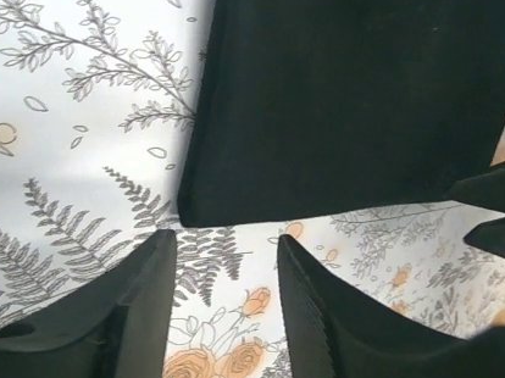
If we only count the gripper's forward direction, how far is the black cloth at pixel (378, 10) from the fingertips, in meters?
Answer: 0.130
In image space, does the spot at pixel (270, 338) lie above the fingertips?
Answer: no
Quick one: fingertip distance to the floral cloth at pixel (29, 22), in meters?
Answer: 0.092
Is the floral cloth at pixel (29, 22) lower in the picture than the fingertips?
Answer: no
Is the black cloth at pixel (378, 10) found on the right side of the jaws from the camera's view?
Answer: yes
